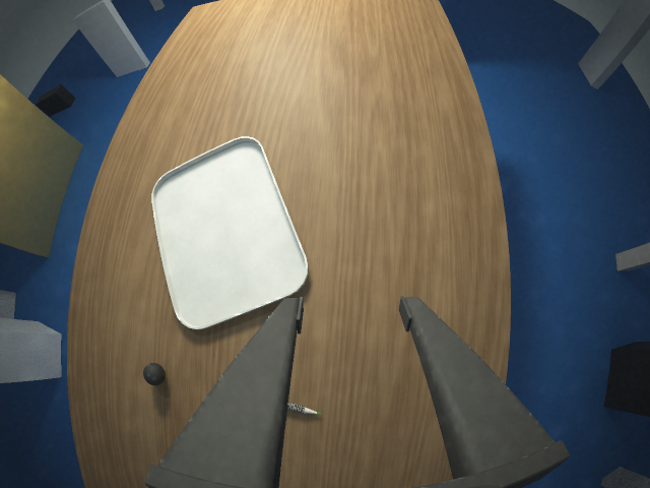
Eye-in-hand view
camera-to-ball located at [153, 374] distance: 34.6 centimeters
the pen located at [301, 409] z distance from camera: 35.3 centimeters
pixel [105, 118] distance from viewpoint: 148.1 centimeters
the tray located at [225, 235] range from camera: 43.2 centimeters
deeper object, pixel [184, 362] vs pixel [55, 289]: pixel [55, 289]
